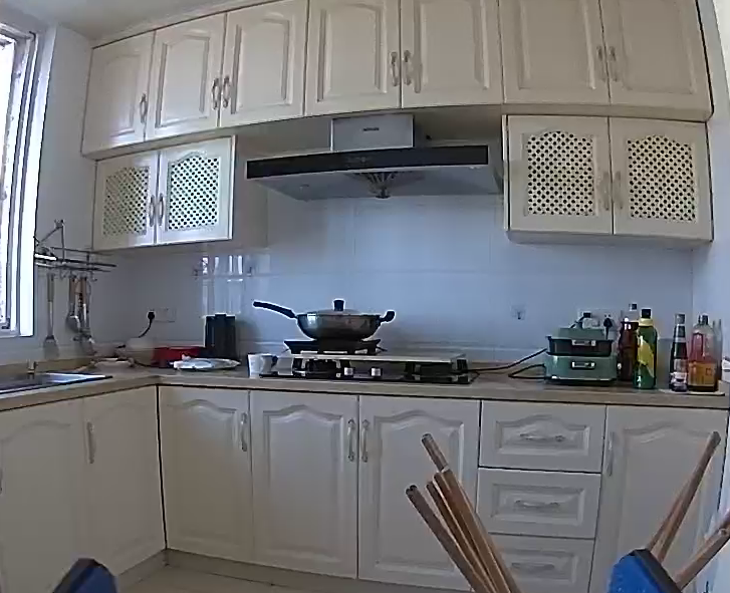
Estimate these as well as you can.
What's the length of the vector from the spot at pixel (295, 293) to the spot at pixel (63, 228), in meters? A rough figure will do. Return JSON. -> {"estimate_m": 1.1}
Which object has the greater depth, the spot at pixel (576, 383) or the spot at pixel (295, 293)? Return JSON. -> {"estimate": "spot at pixel (295, 293)"}
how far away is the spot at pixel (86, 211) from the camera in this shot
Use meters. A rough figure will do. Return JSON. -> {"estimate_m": 2.6}
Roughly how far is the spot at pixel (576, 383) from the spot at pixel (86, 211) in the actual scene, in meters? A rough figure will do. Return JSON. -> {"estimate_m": 2.2}
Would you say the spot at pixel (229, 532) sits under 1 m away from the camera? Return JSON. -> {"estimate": false}
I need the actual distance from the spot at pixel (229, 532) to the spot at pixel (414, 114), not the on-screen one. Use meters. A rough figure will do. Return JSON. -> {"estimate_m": 1.7}
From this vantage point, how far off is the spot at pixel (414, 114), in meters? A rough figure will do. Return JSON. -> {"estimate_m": 2.2}
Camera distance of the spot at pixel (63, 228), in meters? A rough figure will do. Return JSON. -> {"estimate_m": 2.5}
